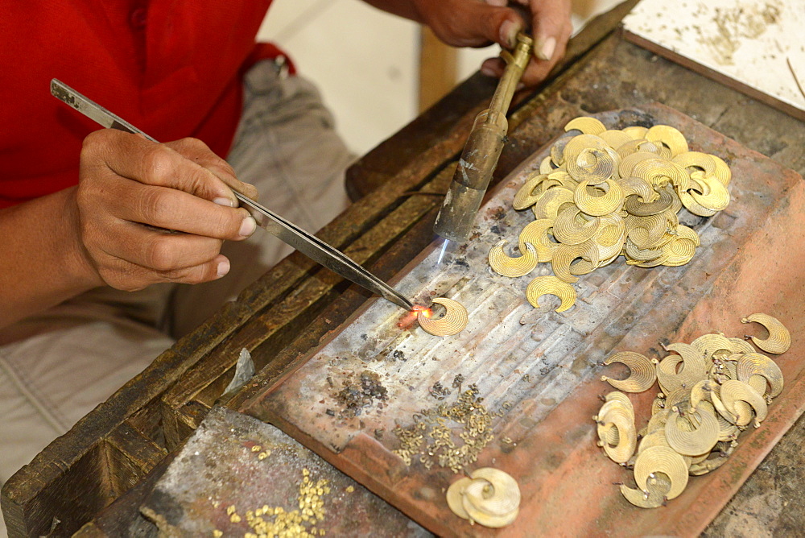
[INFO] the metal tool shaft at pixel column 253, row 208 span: 7.2 inches.
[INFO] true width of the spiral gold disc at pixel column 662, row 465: 0.9 inches.
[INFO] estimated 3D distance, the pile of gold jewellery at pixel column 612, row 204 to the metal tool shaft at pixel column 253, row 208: 6.2 inches.
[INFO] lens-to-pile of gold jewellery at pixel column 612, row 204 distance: 19.7 inches.
